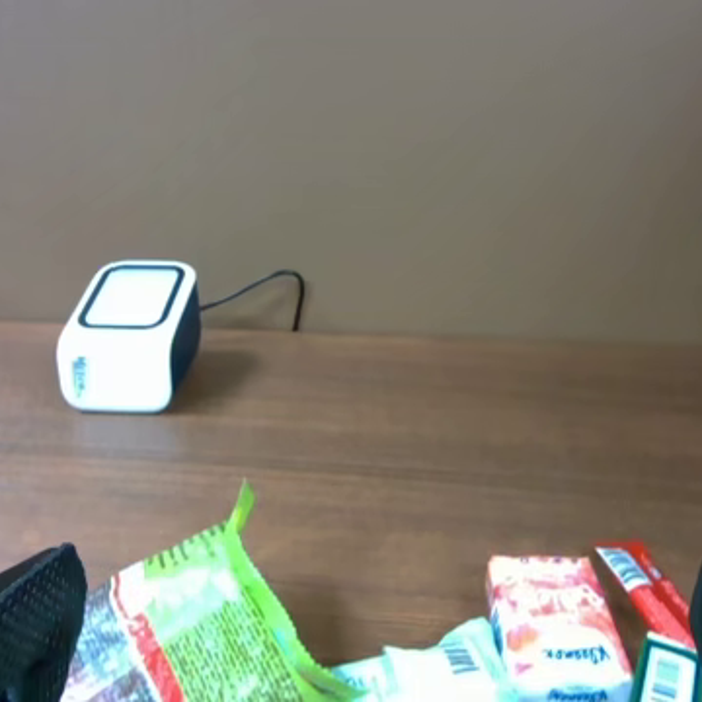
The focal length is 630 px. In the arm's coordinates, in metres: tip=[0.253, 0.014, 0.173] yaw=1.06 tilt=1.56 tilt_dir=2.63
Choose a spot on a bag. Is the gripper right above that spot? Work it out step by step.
Bag: pixel (192, 605)
Spot straight below the gripper: below the image
Gap right in the image ≈ -0.076 m
Gap up in the image ≈ 0.109 m
Image right, in the arm's axes = (cos(yaw), sin(yaw)) = (cos(1.06), sin(1.06)) = (0.489, 0.872)
Image up, in the arm's axes = (-sin(yaw), cos(yaw)) = (-0.872, 0.489)
Move = gap right × image right + gap up × image up = -0.076 × (0.489, 0.872) + 0.109 × (-0.872, 0.489) = (-0.132, -0.013) m
Goal = tip + move = (0.253, 0.014) + (-0.132, -0.013) = (0.121, 0.001) m
Length of the move = √((-0.132)² + (-0.013)²) = 0.133 m
Lined up (within 0.02 m)? 0.133 ≥ 0.02, so no
